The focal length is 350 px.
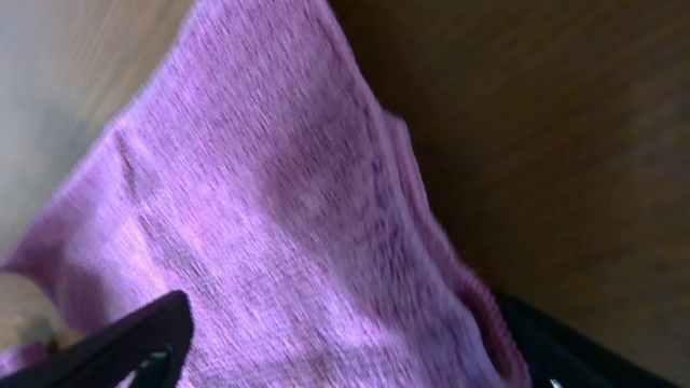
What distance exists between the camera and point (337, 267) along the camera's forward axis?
112 mm

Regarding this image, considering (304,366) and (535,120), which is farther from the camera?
(304,366)

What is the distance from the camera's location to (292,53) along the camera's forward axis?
0.354 feet

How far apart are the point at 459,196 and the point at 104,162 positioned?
179mm

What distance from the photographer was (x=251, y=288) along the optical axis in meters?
0.140

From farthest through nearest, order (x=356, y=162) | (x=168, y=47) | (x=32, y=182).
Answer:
(x=32, y=182), (x=168, y=47), (x=356, y=162)

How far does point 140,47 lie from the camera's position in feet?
0.559

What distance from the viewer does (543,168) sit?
0.084 meters

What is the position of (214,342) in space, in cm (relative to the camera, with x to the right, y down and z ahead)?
(-6.0, 7.0, 16.2)

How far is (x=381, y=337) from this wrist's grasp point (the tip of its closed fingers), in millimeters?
19

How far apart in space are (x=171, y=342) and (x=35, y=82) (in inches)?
10.60

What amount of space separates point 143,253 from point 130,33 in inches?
4.41

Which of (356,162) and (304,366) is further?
(304,366)

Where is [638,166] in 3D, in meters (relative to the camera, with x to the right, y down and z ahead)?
(0.064, -0.006, 0.074)

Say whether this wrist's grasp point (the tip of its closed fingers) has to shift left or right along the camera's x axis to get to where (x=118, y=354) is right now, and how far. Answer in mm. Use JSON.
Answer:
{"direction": "left", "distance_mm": 43}

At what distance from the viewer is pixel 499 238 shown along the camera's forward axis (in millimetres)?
92

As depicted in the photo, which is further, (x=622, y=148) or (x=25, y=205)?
(x=25, y=205)

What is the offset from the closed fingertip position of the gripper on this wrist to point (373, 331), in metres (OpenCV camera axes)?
(0.010, 0.008, 0.012)

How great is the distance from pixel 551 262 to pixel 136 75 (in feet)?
0.643

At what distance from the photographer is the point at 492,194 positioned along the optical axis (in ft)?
0.301

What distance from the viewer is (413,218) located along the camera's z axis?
96 mm

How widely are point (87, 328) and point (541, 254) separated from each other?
282 millimetres

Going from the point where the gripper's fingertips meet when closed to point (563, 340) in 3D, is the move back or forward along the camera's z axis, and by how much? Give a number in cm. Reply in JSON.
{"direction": "back", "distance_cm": 2.7}

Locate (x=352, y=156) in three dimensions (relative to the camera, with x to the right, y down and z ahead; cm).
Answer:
(0.3, -1.0, 10.2)

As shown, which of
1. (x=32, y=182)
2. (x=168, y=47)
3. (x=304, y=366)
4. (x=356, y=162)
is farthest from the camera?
(x=32, y=182)

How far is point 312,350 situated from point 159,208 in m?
0.098

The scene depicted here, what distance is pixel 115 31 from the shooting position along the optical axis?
0.180m
